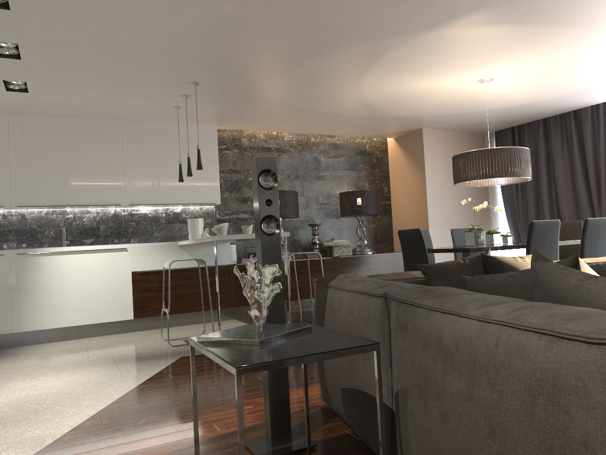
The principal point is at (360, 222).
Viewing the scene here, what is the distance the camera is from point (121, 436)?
99.5 inches

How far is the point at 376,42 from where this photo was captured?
4281mm

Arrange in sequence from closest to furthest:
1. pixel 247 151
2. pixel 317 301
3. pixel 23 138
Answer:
pixel 317 301 → pixel 23 138 → pixel 247 151

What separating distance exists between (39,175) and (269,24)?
12.0ft

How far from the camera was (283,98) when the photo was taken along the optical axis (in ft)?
18.8

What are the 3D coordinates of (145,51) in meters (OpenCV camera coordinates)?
(-1.73, -1.37, 4.18)

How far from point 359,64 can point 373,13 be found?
1.08m

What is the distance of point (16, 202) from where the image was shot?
5.69 m

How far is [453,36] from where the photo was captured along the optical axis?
425 centimetres

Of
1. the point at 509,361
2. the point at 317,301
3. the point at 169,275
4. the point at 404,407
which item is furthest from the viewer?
the point at 169,275

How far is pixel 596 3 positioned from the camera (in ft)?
12.4

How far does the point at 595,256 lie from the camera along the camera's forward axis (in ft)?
15.8

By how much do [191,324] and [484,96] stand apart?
442 cm

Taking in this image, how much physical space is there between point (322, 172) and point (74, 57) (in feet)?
13.6

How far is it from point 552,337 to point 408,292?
2.53ft

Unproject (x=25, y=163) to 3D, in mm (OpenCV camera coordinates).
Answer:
(-3699, -653, 5758)

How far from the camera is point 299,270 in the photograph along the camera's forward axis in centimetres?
690

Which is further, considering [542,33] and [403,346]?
[542,33]

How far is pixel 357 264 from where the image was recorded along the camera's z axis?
7.33m

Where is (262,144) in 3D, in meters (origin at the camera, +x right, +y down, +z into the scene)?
(-1.41, -1.11, 7.50)

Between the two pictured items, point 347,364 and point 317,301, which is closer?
point 347,364

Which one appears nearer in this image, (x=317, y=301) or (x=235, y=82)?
(x=317, y=301)

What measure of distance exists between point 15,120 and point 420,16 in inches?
184
